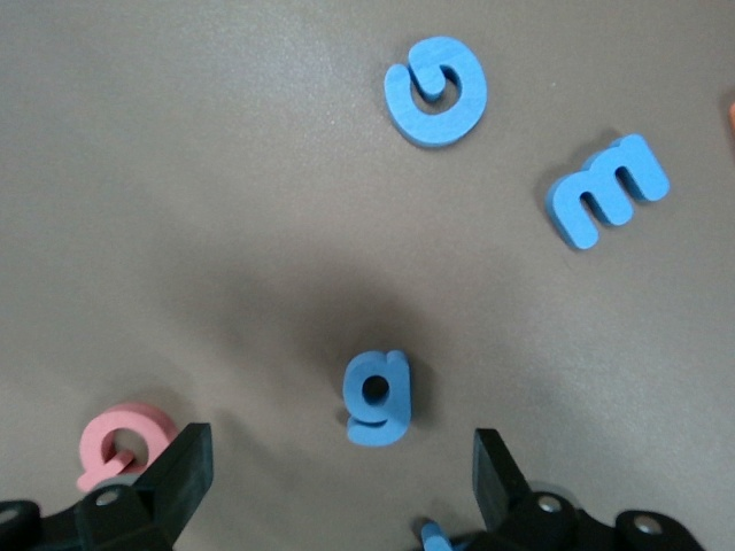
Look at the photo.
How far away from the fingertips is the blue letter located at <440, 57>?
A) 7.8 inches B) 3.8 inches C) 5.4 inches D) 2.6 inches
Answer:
C
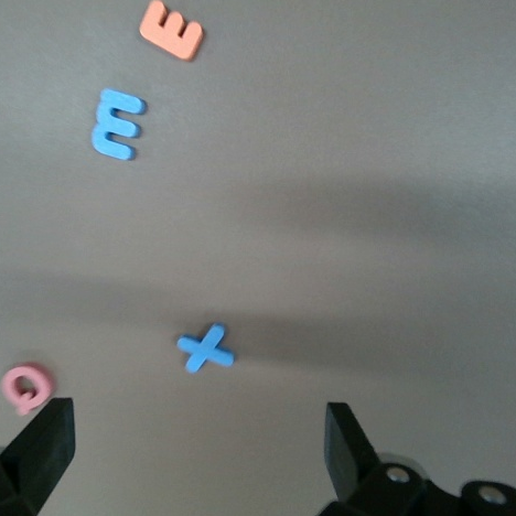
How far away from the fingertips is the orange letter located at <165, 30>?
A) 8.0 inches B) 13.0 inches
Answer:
A
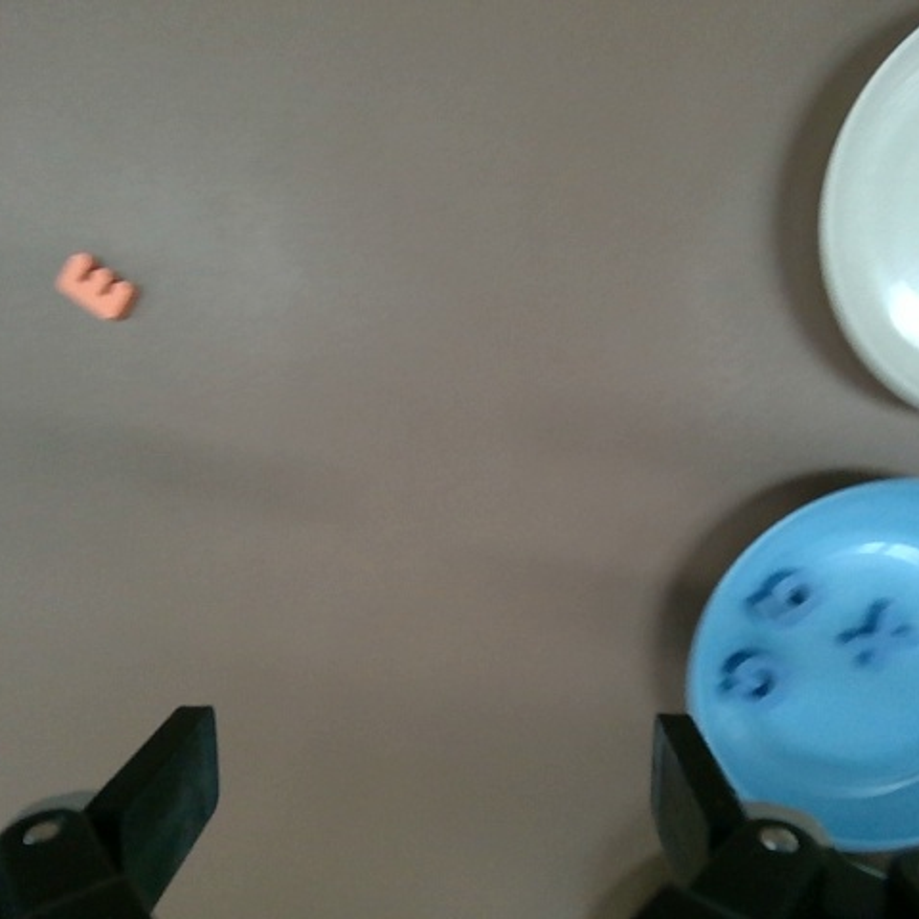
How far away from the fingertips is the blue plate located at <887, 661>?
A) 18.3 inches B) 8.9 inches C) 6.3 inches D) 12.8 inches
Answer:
D
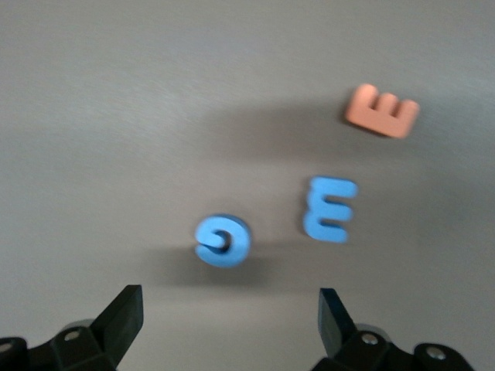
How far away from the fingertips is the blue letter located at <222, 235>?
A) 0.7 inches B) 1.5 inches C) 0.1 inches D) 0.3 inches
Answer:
B
